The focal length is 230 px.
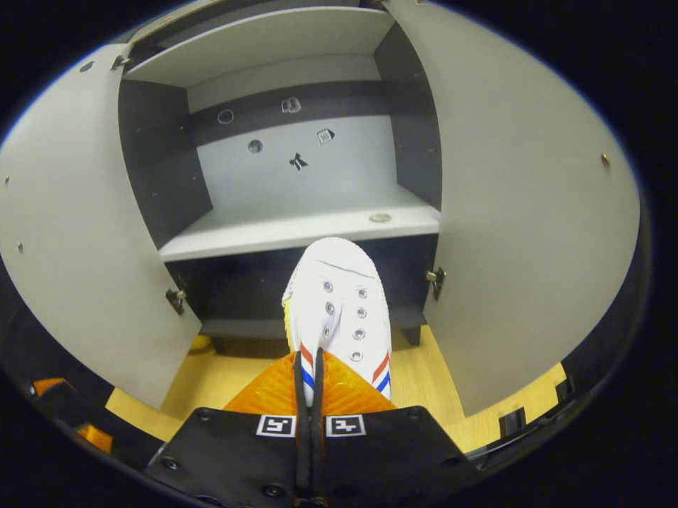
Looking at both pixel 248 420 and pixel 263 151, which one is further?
pixel 263 151

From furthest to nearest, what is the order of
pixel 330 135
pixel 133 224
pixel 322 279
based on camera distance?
pixel 330 135 > pixel 133 224 > pixel 322 279

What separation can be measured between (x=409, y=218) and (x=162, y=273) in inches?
16.57

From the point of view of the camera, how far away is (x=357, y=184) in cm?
51.4

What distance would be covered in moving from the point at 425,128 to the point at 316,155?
26.0 cm

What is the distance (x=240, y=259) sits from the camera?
0.560 meters

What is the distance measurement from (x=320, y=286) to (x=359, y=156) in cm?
43.8

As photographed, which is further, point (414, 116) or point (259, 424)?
point (414, 116)

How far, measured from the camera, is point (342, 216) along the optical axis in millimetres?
358

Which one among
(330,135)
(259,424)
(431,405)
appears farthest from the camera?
(330,135)

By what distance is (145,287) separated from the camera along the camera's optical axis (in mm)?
247

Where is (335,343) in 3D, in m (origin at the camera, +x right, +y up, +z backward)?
(-0.001, -0.070, -0.143)

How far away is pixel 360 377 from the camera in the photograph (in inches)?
4.12

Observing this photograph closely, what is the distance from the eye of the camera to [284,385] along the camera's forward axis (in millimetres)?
94

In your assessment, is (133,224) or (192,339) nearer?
(133,224)

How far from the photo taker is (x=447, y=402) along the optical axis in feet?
0.964

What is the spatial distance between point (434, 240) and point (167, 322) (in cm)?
47.0

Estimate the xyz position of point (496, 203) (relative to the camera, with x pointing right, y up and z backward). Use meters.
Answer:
(0.166, 0.059, -0.186)

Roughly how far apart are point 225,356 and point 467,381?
1.623 feet

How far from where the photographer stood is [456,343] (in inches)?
10.86

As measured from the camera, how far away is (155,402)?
180 millimetres

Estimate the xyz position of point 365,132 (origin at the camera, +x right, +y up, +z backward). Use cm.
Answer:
(7.1, 31.7, -44.5)

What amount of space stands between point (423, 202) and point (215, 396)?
607 millimetres
